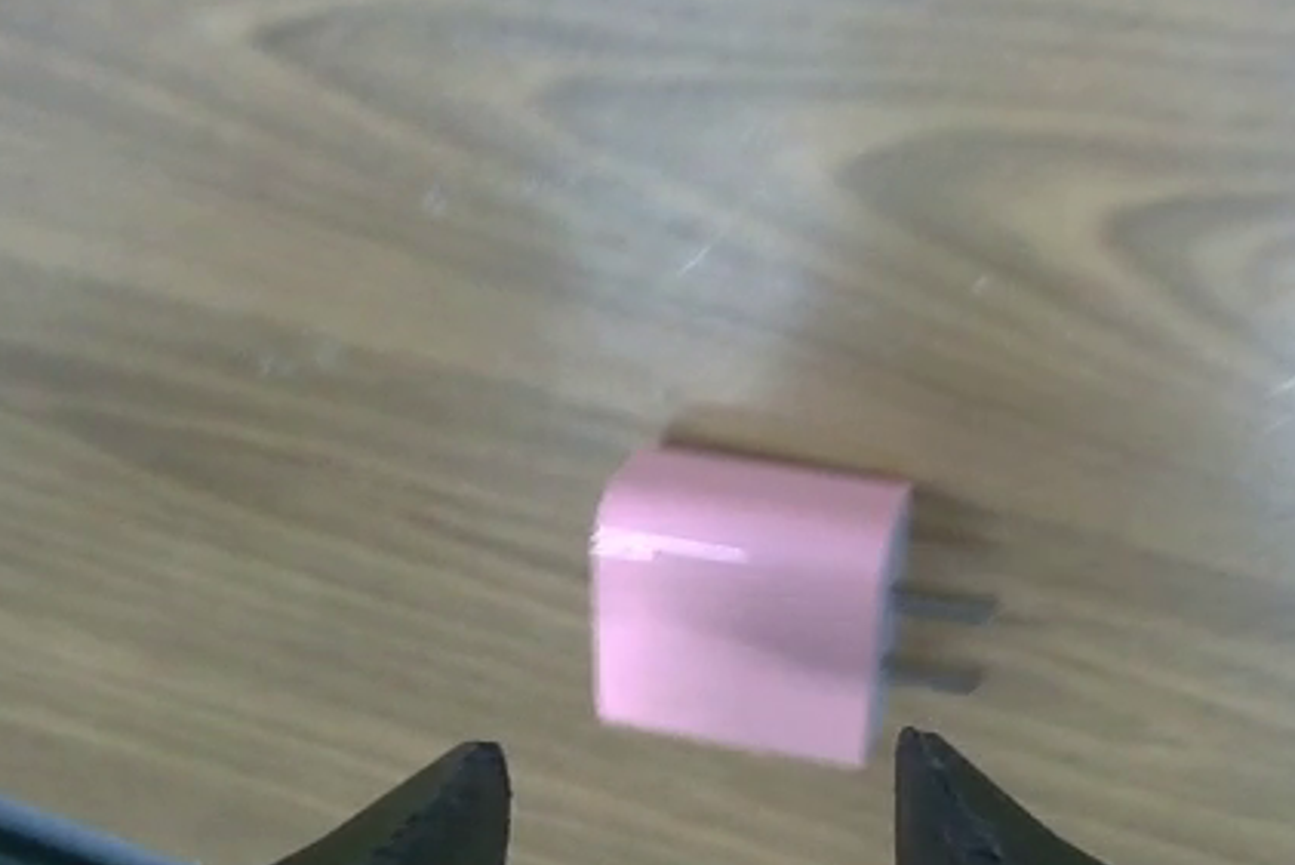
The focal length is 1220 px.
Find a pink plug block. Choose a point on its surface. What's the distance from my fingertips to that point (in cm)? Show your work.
Where the fingertips would meet: pixel (698, 763), depth: about 14.9 cm
Pink plug block: pixel (745, 574), depth: about 17.0 cm
Ahead = object depth - fingertip depth = 17.0 - 14.9 = 2.1 cm
Right of the fingertips: about 0.6 cm
Down from the fingertips: about -2.4 cm
Straight-line distance = sqrt(ahead^2 + right^2 + down^2) = sqrt(2.1^2 + 0.6^2 + (-2.4)^2) = 3.2 cm
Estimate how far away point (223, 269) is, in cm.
19.8
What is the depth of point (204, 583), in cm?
23.2
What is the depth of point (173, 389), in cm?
21.2
